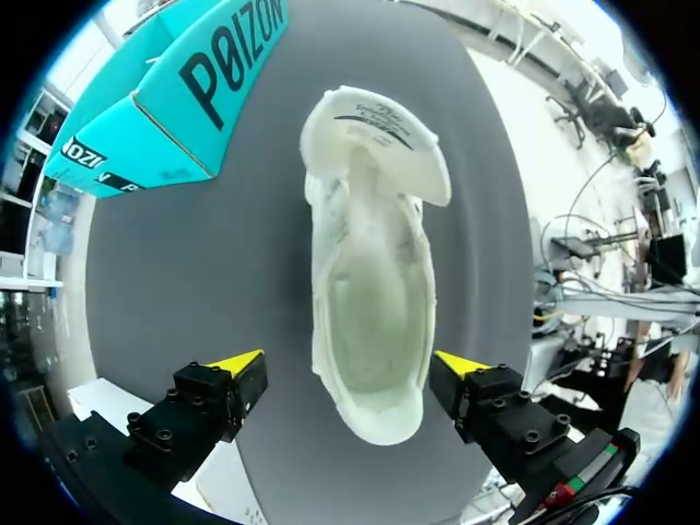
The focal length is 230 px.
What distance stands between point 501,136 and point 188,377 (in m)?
0.422

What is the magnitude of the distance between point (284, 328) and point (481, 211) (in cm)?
25.5

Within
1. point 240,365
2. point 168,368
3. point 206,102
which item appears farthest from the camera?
point 168,368

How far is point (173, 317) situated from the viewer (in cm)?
20.3

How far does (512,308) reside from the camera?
23.3 cm

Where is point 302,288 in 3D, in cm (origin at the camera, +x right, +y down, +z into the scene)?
(-4.7, 1.8, 21.7)

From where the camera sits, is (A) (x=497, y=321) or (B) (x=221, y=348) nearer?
(B) (x=221, y=348)

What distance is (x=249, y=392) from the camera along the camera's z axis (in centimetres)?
8.8

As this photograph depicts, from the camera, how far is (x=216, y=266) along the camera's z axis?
0.212m

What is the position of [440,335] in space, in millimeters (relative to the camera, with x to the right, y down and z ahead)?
(93, 70, 223)

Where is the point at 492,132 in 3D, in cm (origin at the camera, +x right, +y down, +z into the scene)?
(21.0, -20.3, 25.2)

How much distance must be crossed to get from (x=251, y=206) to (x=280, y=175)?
1.77 inches

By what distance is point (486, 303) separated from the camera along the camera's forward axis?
230mm

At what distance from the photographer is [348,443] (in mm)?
208

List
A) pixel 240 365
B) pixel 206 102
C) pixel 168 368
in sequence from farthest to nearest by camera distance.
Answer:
pixel 168 368
pixel 206 102
pixel 240 365

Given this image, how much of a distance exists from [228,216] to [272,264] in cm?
7.5

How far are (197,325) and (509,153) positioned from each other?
46.5 centimetres

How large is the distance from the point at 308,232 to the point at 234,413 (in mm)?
178

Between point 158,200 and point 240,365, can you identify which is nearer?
point 240,365

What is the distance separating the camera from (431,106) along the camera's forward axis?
24.5cm

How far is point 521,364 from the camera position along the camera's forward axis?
0.754ft

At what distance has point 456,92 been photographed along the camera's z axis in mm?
252

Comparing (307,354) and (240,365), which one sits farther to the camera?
(307,354)
